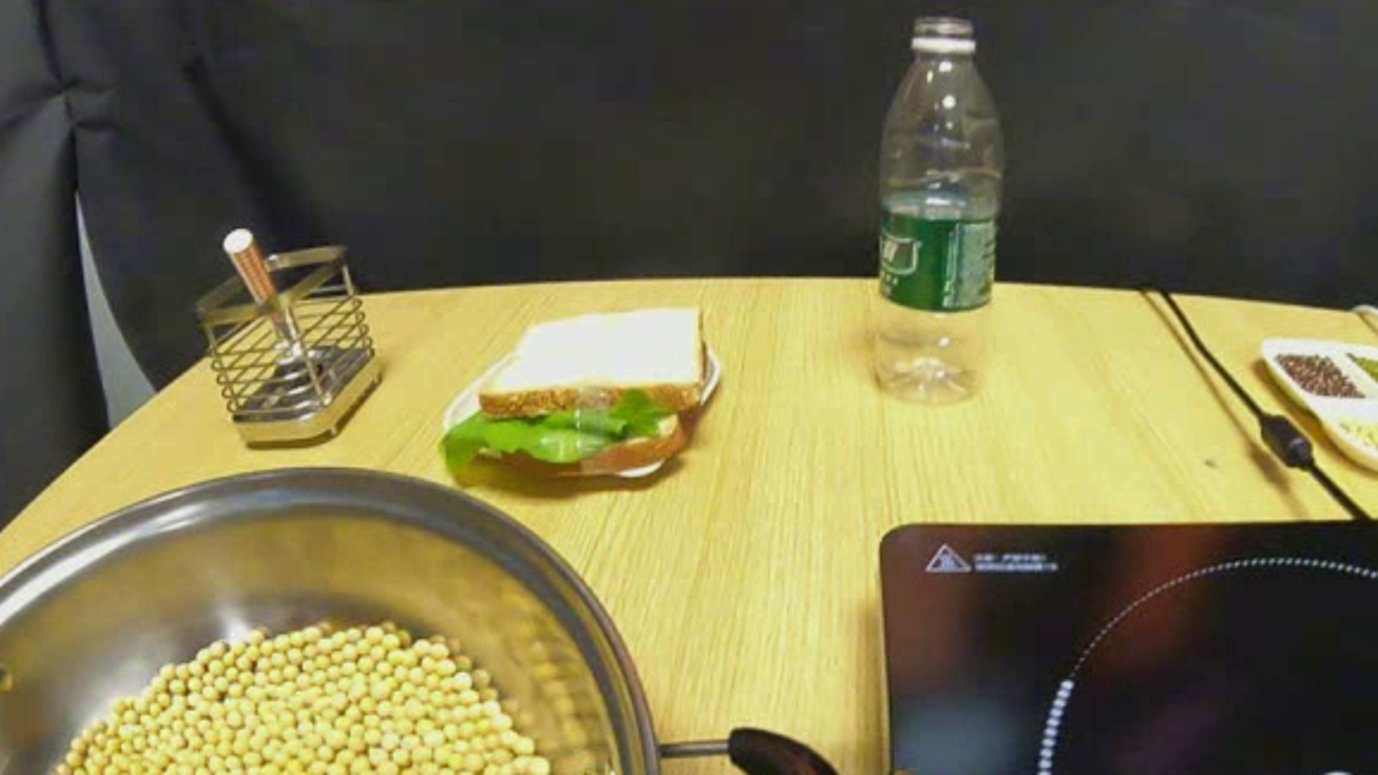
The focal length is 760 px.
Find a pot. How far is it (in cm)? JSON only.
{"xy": [268, 549], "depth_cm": 24.2}
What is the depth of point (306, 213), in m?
0.632
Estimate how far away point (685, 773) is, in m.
0.226
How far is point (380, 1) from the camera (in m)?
0.488
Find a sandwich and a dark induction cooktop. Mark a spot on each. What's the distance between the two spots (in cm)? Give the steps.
Sandwich: pixel (587, 401), depth ~ 38.5 cm
Dark induction cooktop: pixel (1274, 711), depth ~ 16.8 cm
Offset in the image plane ~ 25.8 cm
Depth offset = 38.5 - 16.8 = 21.7 cm
Distance = sqrt(offset in the image plane**2 + depth offset**2) = sqrt(25.8**2 + 21.7**2) = 33.7 cm
